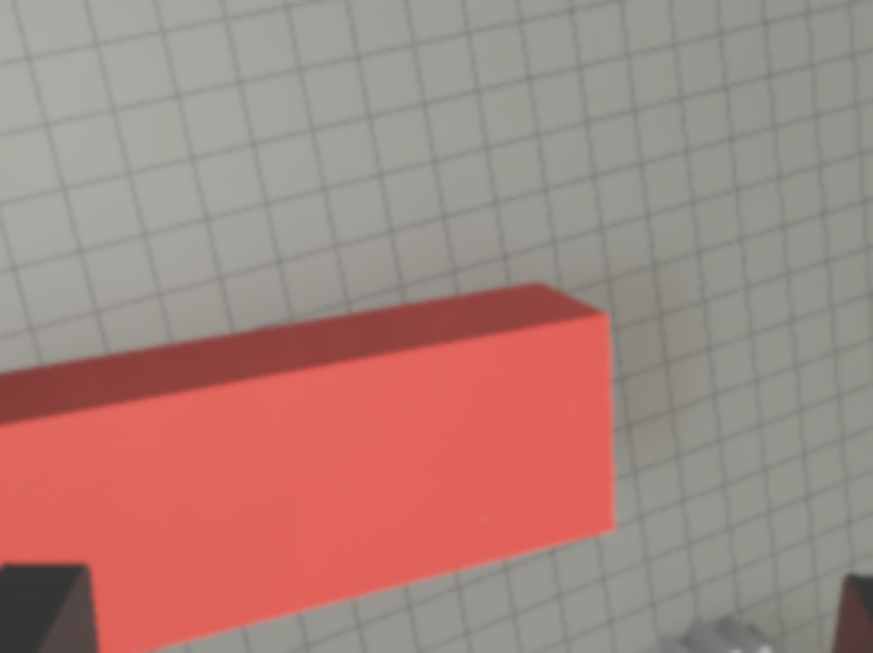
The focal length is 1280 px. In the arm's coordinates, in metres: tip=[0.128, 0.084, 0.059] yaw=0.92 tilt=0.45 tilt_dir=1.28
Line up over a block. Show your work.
Block: pixel (301, 460)
Going straight down, the gripper lands at: (162, 276)
Offset right in the picture ≈ 0.019 m
Offset up in the picture ≈ -0.030 m
Picture right, in the arm's axes = (cos(yaw), sin(yaw)) = (cos(0.92), sin(0.92)) = (0.606, 0.796)
Picture up, in the arm's axes = (-sin(yaw), cos(yaw)) = (-0.796, 0.606)
Move = offset right × picture right + offset up × picture up = 0.019 × (0.606, 0.796) + (-0.030) × (-0.796, 0.606) = (0.035, -0.003) m
Goal = tip + move = (0.128, 0.084) + (0.035, -0.003) = (0.163, 0.081) m
Length of the move = √(0.035² + (-0.003)²) = 0.035 m
Lined up before the move (within 0.02 m)? 0.035 ≥ 0.02, so no
